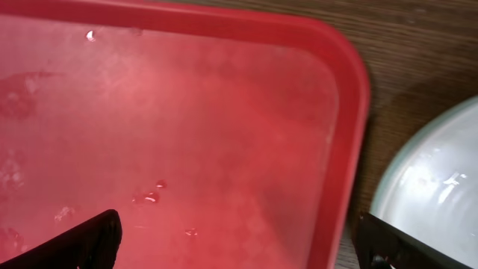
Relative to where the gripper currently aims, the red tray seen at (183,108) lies 0.04 m left and 0.01 m up.
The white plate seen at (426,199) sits 0.15 m from the gripper's fingertips.
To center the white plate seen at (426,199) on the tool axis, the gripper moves 0.13 m right and 0.04 m down.
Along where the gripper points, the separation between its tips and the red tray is 0.09 m.
